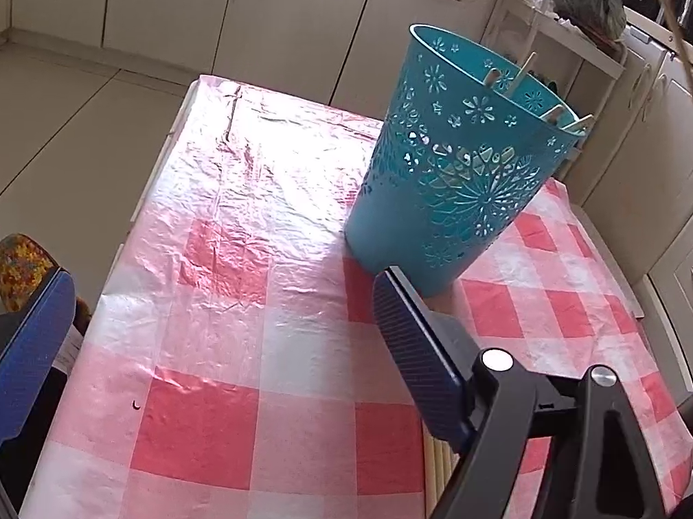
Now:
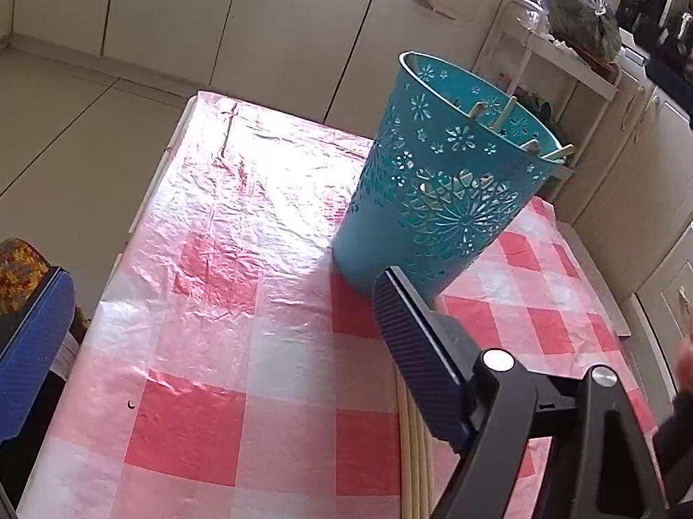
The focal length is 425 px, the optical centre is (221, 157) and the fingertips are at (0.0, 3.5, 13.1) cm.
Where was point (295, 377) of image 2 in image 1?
[310, 370]
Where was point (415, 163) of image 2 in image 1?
[431, 138]
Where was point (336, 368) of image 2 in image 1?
[353, 358]
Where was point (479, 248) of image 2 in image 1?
[499, 228]
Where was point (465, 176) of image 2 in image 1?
[484, 151]
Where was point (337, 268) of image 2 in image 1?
[351, 253]
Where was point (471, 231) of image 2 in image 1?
[491, 210]
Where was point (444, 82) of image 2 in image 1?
[456, 55]
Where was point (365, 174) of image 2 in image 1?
[378, 152]
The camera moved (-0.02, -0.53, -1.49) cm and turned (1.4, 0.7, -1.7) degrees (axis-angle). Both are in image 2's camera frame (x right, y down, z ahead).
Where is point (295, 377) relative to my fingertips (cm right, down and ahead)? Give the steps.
Same point in image 1: (310, 370)
Lens distortion: too large to triangulate
Depth ≈ 22.4 cm
Right of the camera ≈ 4.4 cm
Down from the camera ≈ 13.0 cm
From the fingertips = (right, down, depth) - fingertips = (4.4, 13.0, 22.4) - (0.0, 3.5, 13.1) = (4.4, 9.5, 9.3) cm
Would closing now pinch that exact spot? no
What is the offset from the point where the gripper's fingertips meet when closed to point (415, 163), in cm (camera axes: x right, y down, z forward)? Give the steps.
Same point in image 1: (431, 138)
Lens distortion: too large to triangulate
Depth ≈ 23.3 cm
Right of the camera ≈ 11.5 cm
Down from the camera ≈ 0.3 cm
From the fingertips = (right, down, depth) - fingertips = (11.5, 0.3, 23.3) - (0.0, 3.5, 13.1) = (11.5, -3.2, 10.2) cm
Would closing now pinch that exact spot? no
